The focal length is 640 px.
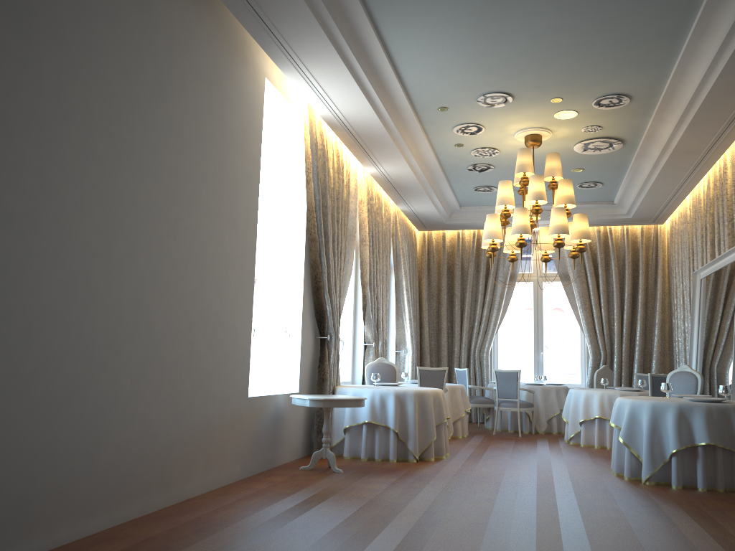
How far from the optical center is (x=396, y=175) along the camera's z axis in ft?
32.6

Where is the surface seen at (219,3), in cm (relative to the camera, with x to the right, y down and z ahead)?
(-132, -244, 570)

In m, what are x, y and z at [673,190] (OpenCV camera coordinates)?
(4.97, -1.38, 10.33)

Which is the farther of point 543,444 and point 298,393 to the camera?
point 543,444

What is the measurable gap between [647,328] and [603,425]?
4096mm

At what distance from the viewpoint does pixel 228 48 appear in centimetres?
586

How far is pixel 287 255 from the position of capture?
7.78 m

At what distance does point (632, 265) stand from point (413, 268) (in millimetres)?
4444

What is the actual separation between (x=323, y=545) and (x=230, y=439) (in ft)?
7.08

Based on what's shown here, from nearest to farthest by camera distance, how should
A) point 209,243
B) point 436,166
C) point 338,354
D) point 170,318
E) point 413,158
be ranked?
point 170,318 < point 209,243 < point 338,354 < point 413,158 < point 436,166

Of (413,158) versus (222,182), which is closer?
(222,182)

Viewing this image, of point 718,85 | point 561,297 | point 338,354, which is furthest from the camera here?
point 561,297

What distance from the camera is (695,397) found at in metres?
6.72

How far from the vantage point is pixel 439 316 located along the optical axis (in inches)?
534

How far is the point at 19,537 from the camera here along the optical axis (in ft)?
11.3

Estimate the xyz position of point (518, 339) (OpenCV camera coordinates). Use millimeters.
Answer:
(4698, 1997, 19790)

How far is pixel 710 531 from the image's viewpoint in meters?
4.53

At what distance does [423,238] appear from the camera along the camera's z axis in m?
14.0

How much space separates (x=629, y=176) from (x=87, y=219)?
28.9ft

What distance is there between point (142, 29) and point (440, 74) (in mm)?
3489

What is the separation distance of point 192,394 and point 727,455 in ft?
16.8

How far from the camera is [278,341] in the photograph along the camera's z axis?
7652 millimetres
